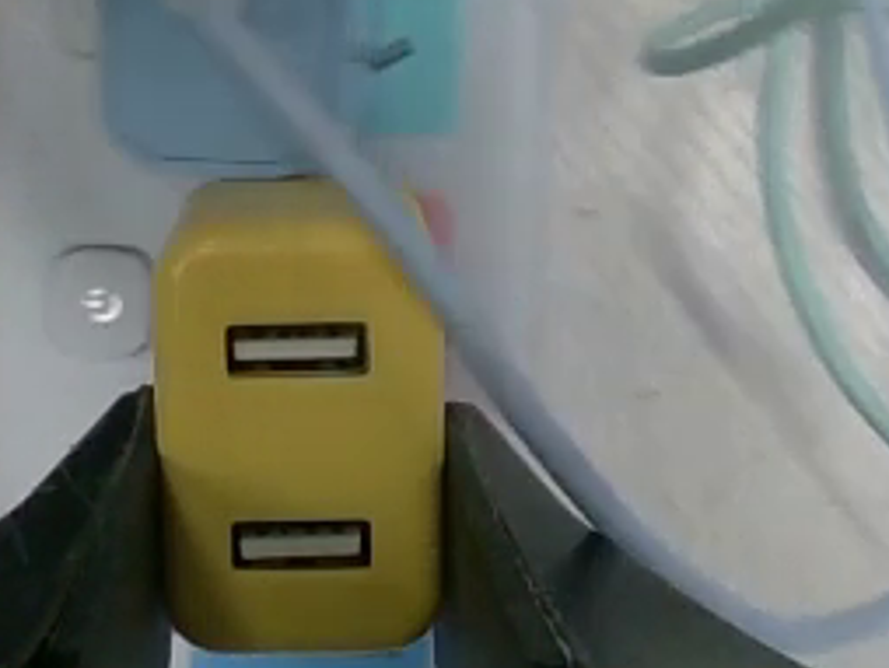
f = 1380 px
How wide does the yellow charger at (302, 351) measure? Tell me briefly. Roughly 2.6 cm.
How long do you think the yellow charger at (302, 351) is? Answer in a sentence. That's around 4.4 cm.
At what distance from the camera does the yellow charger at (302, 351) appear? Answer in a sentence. I'd estimate 12.6 cm.
